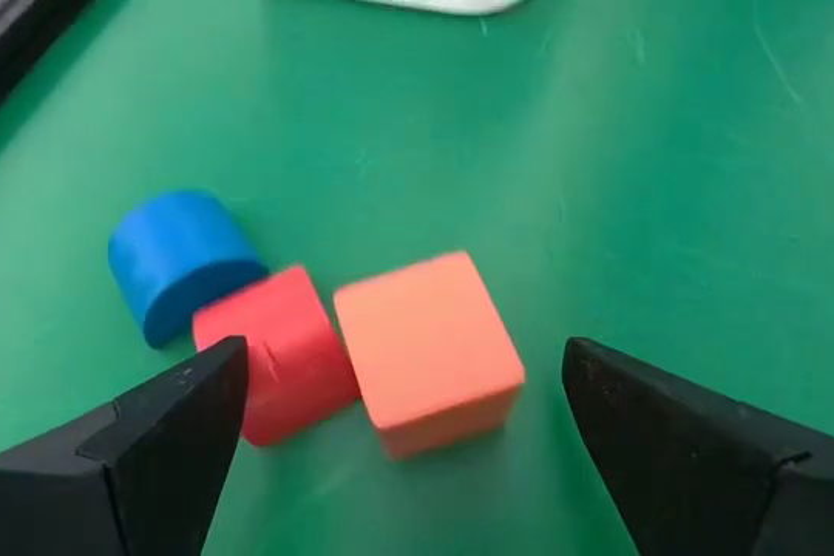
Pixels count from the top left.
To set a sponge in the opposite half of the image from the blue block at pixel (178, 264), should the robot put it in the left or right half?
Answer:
right
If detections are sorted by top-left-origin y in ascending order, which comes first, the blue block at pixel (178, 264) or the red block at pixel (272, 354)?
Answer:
the blue block
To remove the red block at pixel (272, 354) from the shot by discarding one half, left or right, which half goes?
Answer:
left
